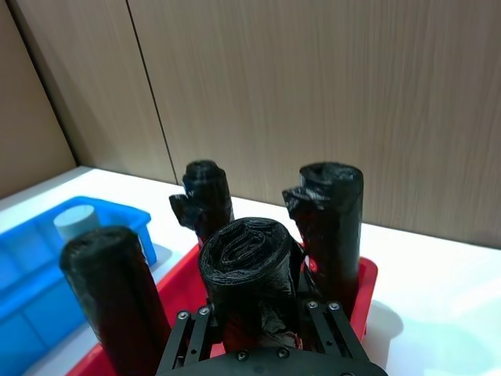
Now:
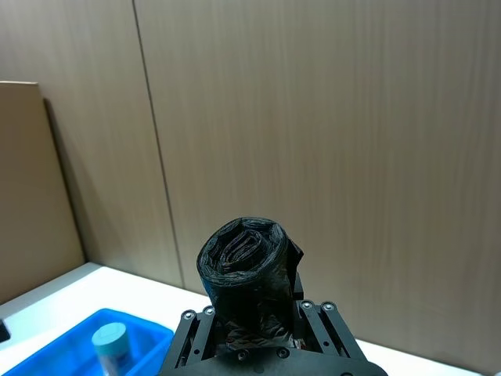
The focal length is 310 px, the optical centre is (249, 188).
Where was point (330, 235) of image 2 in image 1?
[344, 90]
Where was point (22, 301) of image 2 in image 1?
[10, 202]
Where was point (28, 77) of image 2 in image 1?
out of view
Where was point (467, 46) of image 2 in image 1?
out of view
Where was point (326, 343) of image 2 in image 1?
on the gripper
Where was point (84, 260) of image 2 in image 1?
[76, 164]
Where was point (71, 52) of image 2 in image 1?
out of view
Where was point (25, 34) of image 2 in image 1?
out of view
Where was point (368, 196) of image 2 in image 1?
[400, 18]
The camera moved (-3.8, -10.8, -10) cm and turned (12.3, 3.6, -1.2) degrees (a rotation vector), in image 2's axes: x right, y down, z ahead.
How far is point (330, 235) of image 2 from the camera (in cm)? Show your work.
In image 1: (344, 90)
Lens distortion: small
With the camera's turn undone = (344, 90) rotated by (-12.3, -3.6, 1.2) degrees = (321, 162)
Parallax in y = 162 - 235 = -73 px
Pixels from centre = 162 - 188 = -26 px
Depth = (focal length · move down - pixels from centre · move ahead) / parallax = (310 · (-10.8) - (-26) · (-10)) / (-73) = (-3348 - 260) / (-73) = -3608 / (-73) = 49.4 cm
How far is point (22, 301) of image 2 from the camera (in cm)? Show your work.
In image 1: (10, 202)
Lens distortion: small
With the camera's turn undone = (10, 202) rotated by (-12.3, -3.6, 1.2) degrees = (-32, 267)
Parallax in x = -32 - 22 = -54 px
Pixels from centre = -32 - 249 = -281 px
Depth = (focal length · move right - pixels from centre · move ahead) / parallax = (310 · (-3.8) - (-281) · (-10)) / (-54) = (-1178 - 2810) / (-54) = -3988 / (-54) = 73.9 cm
